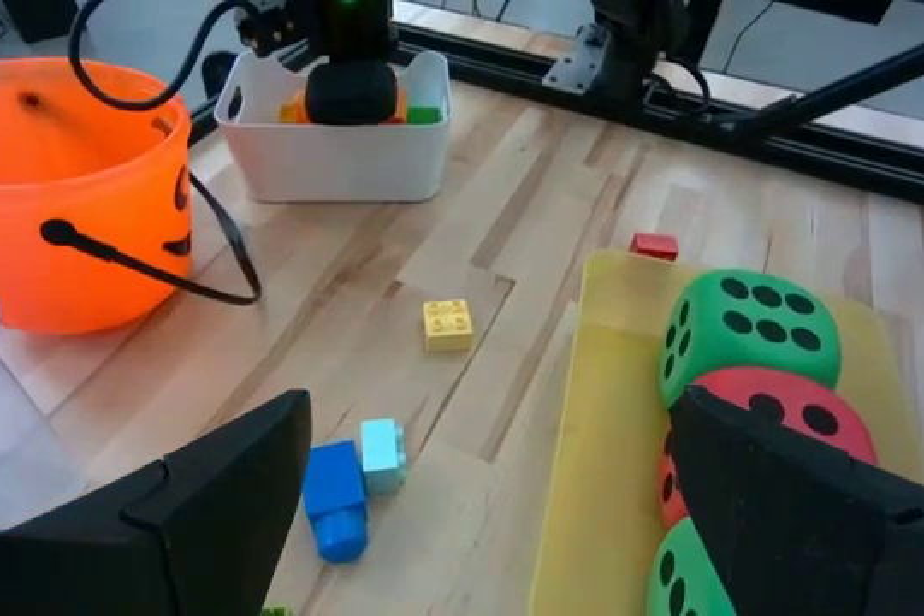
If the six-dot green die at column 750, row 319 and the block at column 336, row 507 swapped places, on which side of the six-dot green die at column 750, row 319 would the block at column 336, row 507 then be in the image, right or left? Right.
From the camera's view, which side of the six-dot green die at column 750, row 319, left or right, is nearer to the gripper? Left.
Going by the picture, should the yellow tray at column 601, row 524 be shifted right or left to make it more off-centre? Right.
